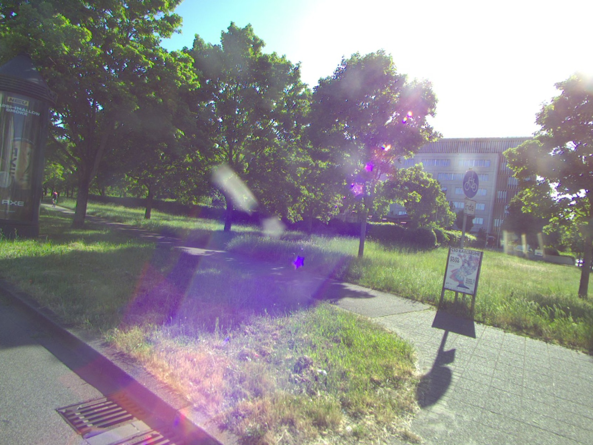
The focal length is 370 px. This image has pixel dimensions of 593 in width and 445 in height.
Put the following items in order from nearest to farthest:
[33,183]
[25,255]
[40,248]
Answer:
[25,255] → [40,248] → [33,183]

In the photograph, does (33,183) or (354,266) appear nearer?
(354,266)

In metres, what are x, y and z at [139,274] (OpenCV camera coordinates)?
(-2.82, 0.92, 6.75)

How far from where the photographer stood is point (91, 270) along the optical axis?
6938 mm

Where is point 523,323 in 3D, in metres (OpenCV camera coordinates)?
(4.09, 1.75, 6.34)

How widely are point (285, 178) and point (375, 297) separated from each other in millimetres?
17219

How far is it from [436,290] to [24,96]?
12132 millimetres

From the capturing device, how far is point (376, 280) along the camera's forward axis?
29.4 ft

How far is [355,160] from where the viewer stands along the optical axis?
18526mm

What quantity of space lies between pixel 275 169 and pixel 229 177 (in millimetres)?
4706

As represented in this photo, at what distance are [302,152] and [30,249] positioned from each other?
18.7 meters

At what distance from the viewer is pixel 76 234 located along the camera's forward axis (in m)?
13.6

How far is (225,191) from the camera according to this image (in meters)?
25.1

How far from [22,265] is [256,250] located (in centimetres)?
723

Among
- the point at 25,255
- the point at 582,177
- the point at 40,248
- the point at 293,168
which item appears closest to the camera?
the point at 25,255

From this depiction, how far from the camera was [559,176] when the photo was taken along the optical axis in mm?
13029

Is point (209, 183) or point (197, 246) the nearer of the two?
point (197, 246)

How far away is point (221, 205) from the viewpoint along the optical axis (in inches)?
988

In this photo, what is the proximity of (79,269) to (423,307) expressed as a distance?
6623 mm

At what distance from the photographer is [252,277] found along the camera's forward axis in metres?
8.51

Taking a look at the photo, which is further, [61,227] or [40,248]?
[61,227]

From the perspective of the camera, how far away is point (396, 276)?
917cm

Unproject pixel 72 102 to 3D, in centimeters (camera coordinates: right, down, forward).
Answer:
(-812, -416, 1385)
